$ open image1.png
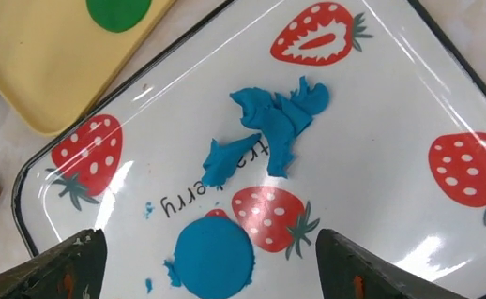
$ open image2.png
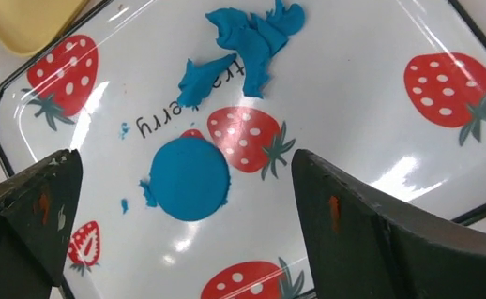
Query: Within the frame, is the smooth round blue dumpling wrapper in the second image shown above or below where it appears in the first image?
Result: above
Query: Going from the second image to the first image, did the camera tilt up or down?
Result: up
